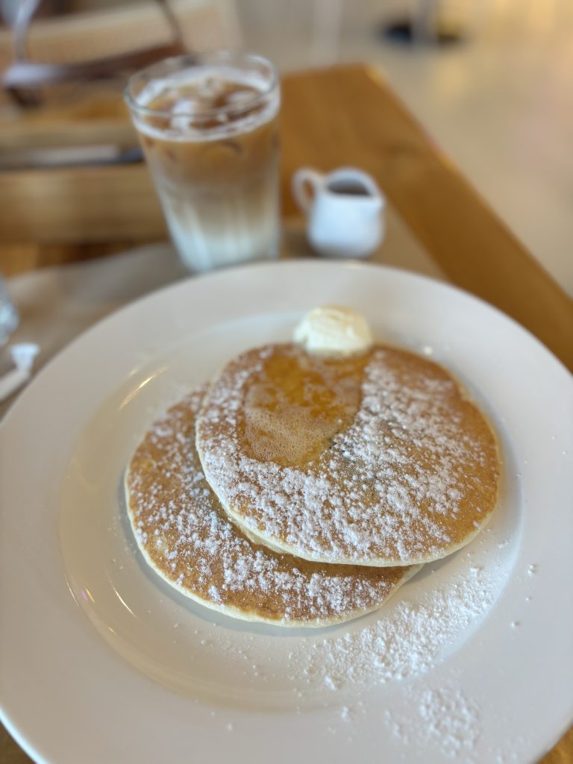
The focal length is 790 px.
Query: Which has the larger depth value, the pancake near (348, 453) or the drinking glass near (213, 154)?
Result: The drinking glass.
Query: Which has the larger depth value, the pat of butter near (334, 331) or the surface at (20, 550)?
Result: The pat of butter near (334, 331).
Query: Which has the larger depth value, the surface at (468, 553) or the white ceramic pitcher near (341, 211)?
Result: The white ceramic pitcher near (341, 211).
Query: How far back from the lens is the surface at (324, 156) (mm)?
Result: 544mm.
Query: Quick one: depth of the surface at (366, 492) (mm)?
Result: 329mm.
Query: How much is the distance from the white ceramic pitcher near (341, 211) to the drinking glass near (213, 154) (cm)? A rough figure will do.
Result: 8cm.
